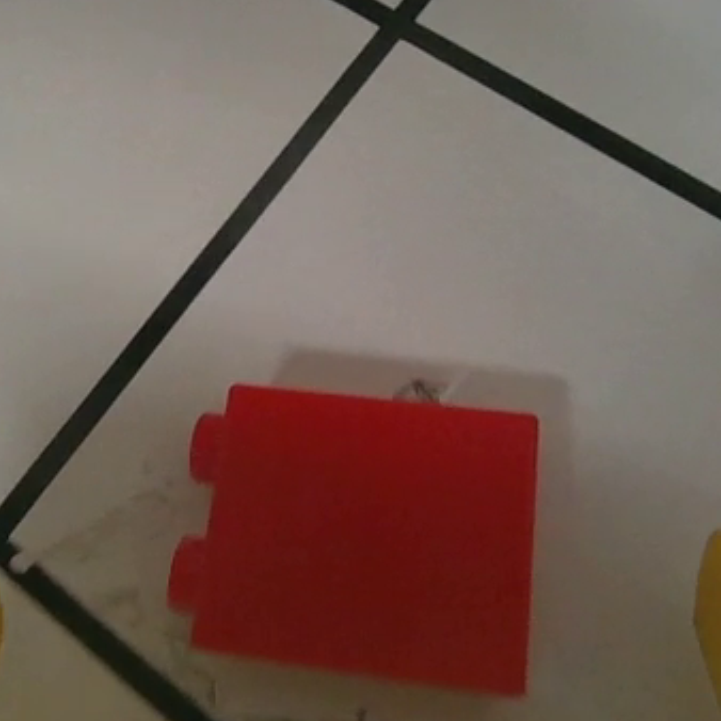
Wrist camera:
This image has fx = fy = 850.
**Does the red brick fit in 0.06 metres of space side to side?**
yes

